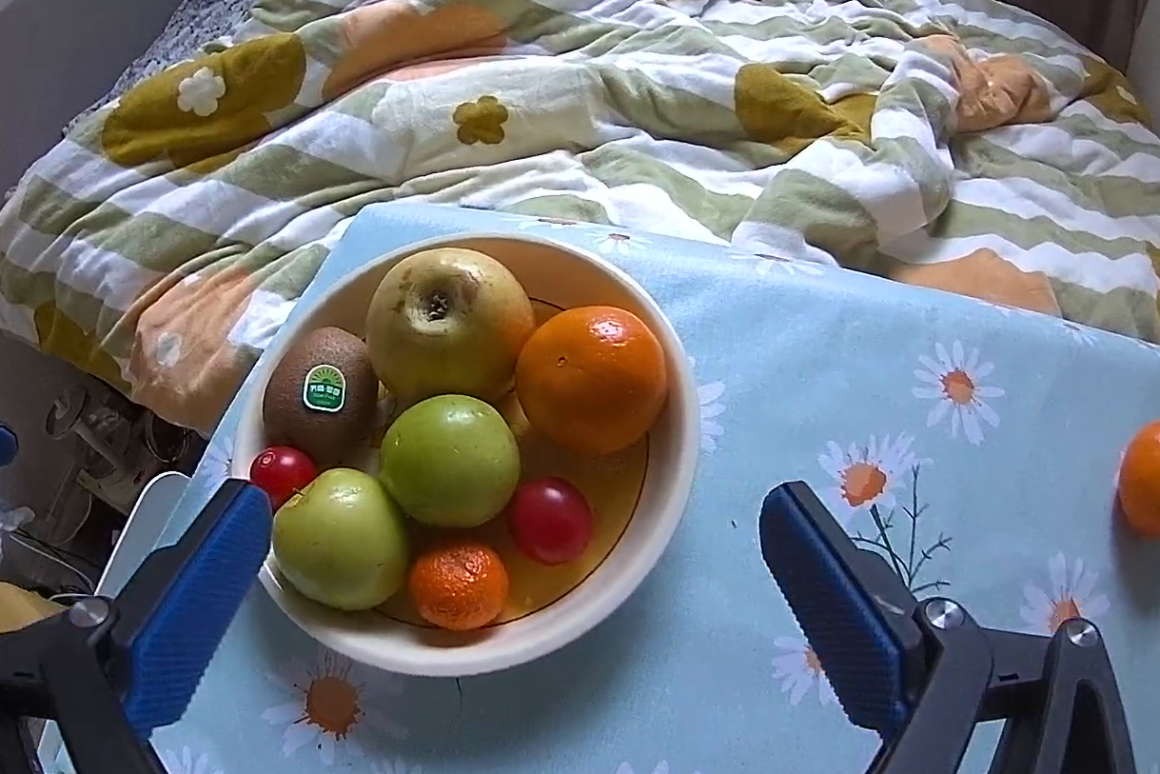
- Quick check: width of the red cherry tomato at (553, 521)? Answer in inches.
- 1.3 inches
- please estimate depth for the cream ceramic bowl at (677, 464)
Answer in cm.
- 20.0 centimeters
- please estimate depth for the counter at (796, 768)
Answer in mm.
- 150 millimeters
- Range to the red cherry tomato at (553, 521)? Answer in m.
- 0.201 meters
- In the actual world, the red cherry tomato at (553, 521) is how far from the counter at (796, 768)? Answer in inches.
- 5.5 inches
